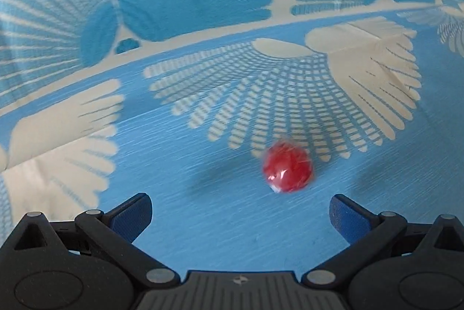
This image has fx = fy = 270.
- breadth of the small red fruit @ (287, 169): 3 centimeters
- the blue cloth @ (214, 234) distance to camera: 16 centimeters
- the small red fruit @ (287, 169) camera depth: 16 centimeters
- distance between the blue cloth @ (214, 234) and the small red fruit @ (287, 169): 6 centimeters
